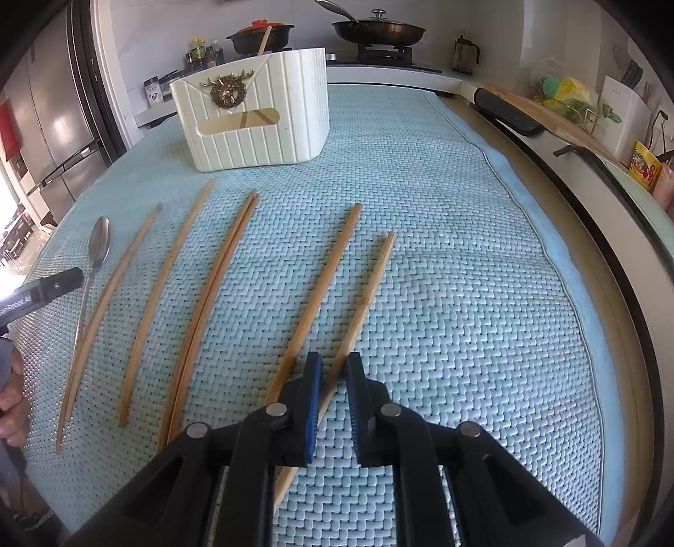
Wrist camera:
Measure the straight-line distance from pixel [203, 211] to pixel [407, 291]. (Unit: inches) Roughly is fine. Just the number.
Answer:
7
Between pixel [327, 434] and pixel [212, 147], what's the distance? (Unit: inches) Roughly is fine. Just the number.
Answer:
11
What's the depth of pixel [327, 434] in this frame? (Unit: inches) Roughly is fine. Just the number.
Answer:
4
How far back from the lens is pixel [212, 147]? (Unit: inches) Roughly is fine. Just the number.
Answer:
9
